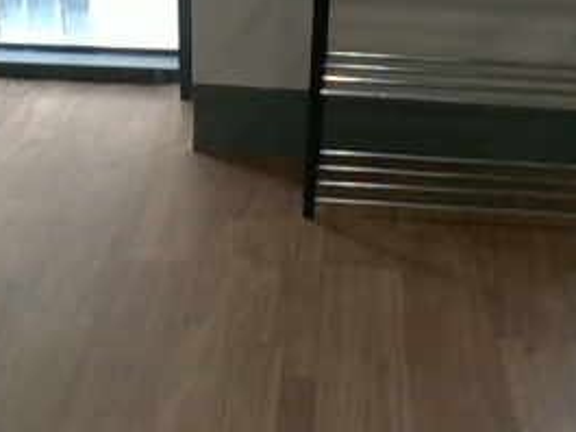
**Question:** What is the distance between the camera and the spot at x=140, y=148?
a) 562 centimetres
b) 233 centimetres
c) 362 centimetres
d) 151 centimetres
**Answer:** d

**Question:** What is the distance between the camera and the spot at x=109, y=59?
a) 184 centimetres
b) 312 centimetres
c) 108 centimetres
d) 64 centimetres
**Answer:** a

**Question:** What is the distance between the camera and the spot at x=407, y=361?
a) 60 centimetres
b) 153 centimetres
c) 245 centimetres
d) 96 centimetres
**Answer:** d

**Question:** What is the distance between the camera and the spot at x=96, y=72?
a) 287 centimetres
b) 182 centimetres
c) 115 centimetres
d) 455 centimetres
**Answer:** b

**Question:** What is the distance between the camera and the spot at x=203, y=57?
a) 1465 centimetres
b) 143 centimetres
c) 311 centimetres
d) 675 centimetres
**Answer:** b

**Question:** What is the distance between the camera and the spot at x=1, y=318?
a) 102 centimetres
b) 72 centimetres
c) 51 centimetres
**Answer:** a

